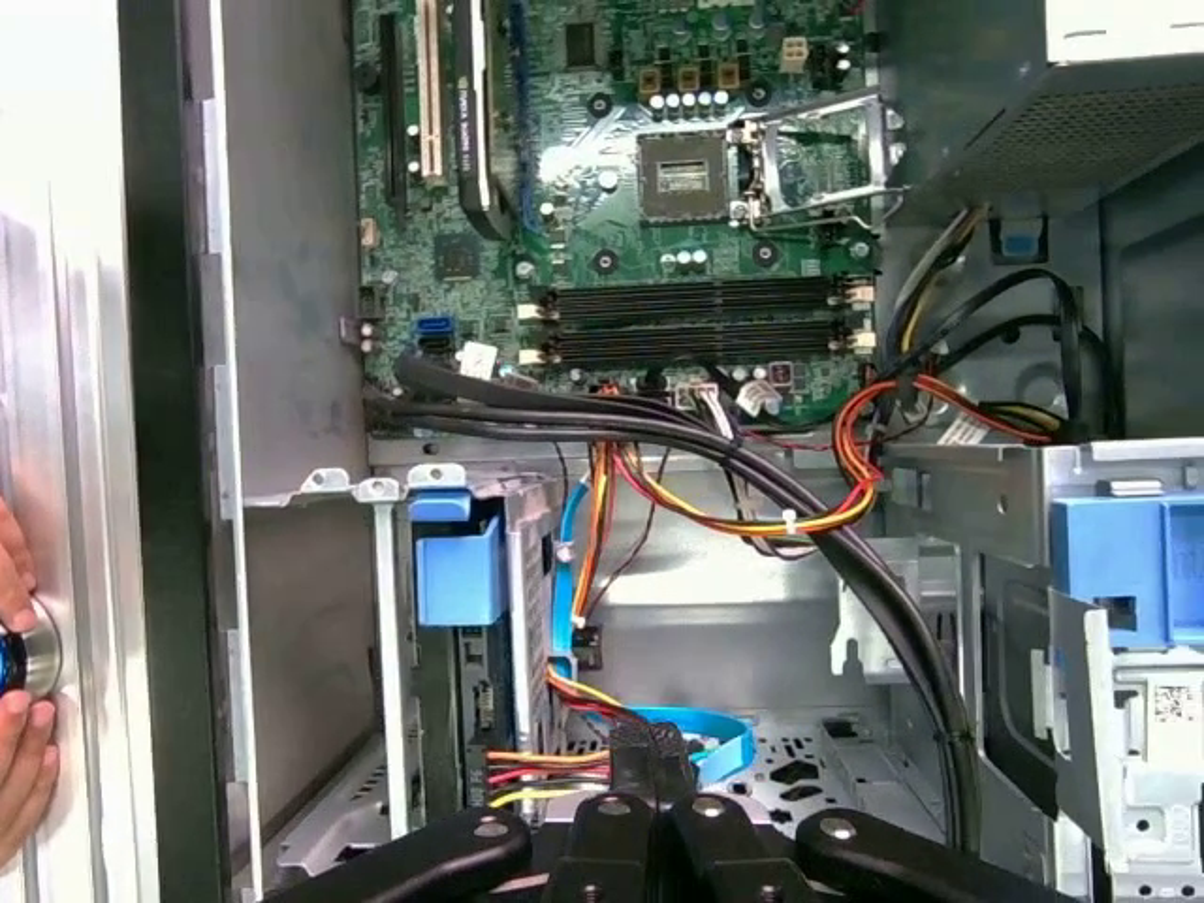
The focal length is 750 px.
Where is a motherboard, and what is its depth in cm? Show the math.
Location: (599, 179)
Opposite edges: (362, 213), (868, 213)
Apparent size = 868 - 362 = 506 px
Physical size: about 24.1 cm
Distance from the camera = focal length * physical size / apparent size = 750 * 24.1 / 506 = 35.7 cm
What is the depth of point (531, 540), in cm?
25.6
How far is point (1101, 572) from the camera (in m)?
0.19
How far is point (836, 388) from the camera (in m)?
0.35
